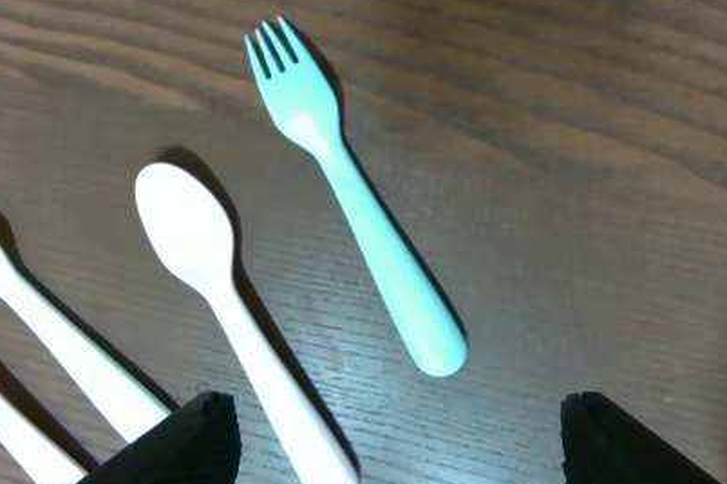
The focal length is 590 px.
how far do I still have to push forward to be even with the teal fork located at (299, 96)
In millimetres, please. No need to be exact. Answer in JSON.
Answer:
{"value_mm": 156}
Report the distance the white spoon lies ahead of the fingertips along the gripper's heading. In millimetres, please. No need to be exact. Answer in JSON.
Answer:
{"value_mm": 142}
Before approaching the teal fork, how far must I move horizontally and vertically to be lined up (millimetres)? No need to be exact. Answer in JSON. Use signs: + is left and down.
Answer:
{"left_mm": 35, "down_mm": -13}
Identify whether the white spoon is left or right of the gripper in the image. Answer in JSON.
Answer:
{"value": "left"}
